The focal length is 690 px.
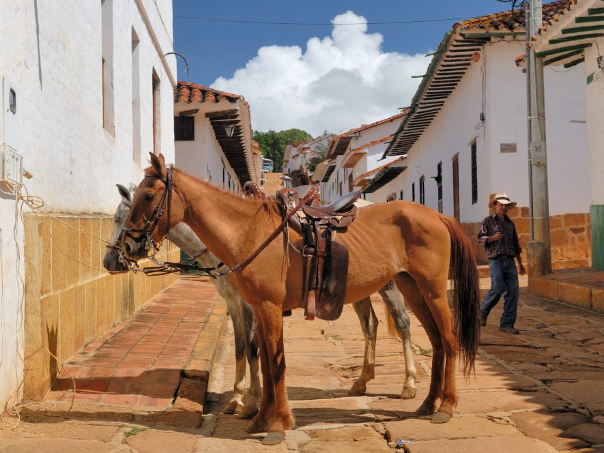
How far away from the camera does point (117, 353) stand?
244 inches

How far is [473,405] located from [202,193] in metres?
2.45

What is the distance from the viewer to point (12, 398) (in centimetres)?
438

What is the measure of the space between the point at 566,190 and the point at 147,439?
13250 millimetres

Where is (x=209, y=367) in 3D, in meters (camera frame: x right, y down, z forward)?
(-0.81, 1.24, 6.07)

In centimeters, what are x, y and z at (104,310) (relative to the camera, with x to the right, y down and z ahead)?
(-201, 86, 702)

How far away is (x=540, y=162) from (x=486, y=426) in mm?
8938

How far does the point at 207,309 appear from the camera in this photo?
378 inches

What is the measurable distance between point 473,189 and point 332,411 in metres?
13.5

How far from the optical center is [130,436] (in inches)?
165

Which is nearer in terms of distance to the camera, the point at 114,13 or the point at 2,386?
the point at 2,386

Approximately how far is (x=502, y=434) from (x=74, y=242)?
3697 millimetres

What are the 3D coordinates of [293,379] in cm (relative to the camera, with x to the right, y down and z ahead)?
(-8, 134, 604)

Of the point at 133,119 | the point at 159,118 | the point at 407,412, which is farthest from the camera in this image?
the point at 159,118

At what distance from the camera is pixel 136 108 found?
9.93 metres

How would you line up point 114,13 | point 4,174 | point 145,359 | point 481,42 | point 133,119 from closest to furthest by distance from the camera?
point 4,174, point 145,359, point 114,13, point 133,119, point 481,42

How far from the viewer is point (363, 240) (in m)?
4.85

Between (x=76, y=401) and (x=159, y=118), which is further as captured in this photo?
(x=159, y=118)

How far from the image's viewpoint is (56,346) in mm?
5235

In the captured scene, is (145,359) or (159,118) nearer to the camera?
(145,359)

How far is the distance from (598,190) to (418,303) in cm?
816

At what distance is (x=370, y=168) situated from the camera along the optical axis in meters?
33.6

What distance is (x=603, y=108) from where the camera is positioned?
11.6 metres
